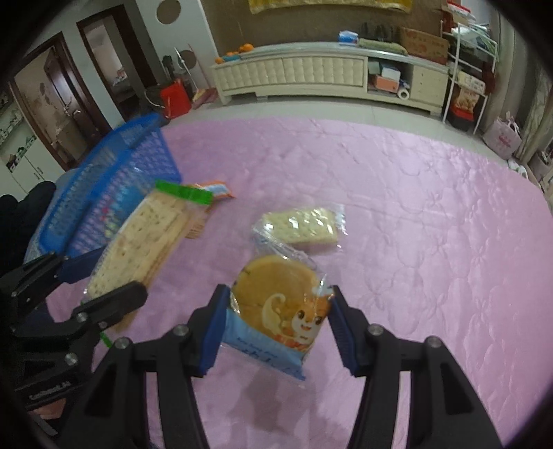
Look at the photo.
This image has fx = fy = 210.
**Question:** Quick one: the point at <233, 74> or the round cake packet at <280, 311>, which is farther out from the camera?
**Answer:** The point at <233, 74> is further.

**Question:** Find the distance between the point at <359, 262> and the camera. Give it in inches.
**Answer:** Close to 8.2 inches.

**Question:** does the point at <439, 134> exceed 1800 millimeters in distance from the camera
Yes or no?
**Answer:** no

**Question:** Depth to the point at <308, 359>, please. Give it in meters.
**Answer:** Roughly 0.170 meters from the viewpoint.

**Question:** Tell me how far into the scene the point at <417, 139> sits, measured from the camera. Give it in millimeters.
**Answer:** I'd say 294 millimeters.

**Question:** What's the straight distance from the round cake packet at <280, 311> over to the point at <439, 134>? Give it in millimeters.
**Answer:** Approximately 1436 millimeters.

